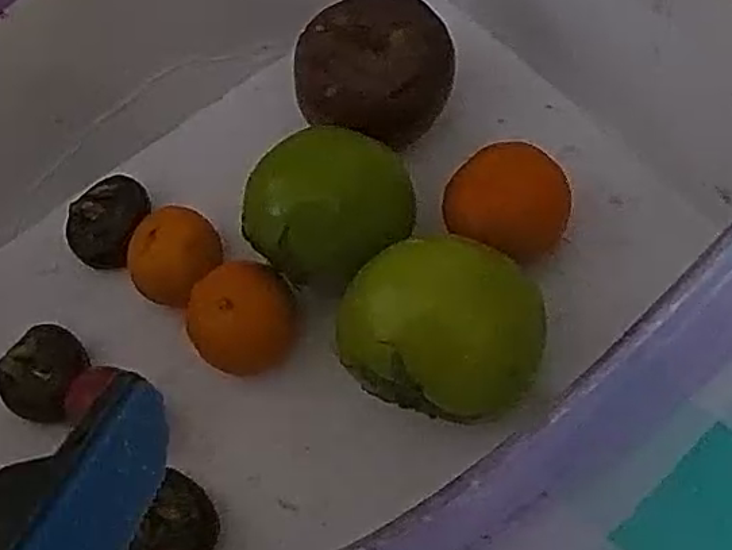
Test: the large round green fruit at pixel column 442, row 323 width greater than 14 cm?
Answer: No.
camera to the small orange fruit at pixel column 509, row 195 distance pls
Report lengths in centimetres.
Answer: 28.4 cm.
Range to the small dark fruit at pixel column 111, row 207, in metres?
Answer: 0.325 m.
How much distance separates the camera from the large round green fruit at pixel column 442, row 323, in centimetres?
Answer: 24.0 cm.
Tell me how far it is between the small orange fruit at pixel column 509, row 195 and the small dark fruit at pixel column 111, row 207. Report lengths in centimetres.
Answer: 16.8 cm.
